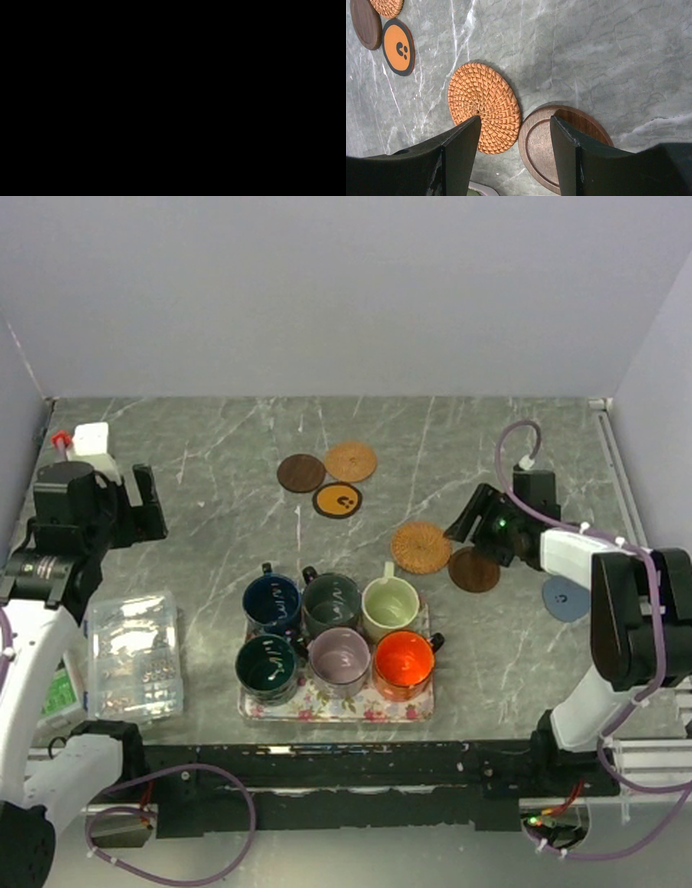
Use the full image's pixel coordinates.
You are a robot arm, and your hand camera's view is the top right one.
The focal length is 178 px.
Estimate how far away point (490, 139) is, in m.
0.204
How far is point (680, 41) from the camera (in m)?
0.104
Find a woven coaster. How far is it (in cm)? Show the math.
Pixel: (482, 106)
Edge pixels: (453, 73), (515, 141)
Size in the image = √((515 − 453)² + (141 − 73)²) = 92 px
Actual size ≈ 10.6 cm
Distance from the camera = focal length × actual size / size in the image = 178 × 10.6 / 92 = 20.5 cm
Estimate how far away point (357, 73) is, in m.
0.381
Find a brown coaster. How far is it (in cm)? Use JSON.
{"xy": [535, 151], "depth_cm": 17.3}
